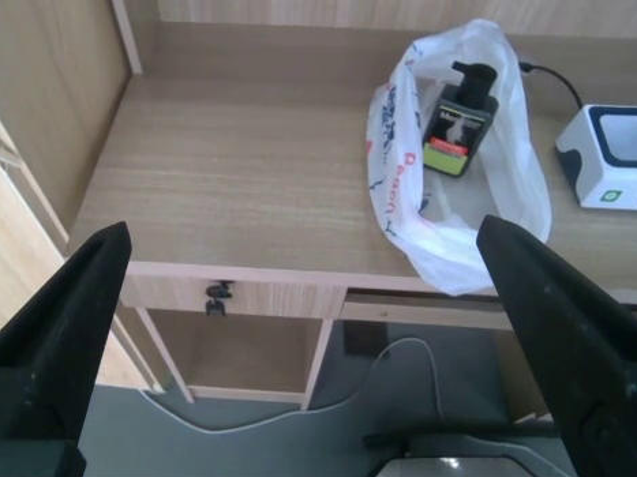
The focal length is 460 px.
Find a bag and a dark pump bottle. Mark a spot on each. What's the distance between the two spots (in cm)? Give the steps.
Bag: pixel (431, 206), depth ≈ 53.4 cm
Dark pump bottle: pixel (461, 116), depth ≈ 49.1 cm
Gap in the image plane ≈ 9.5 cm
Depth gap = 53.4 - 49.1 = 4.3 cm
Total distance = √(gap in the image plane² + depth gap²) = √(9.5² + 4.3²) = 10.4 cm
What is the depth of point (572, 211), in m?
0.530
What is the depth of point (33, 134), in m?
0.470
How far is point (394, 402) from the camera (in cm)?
110.0
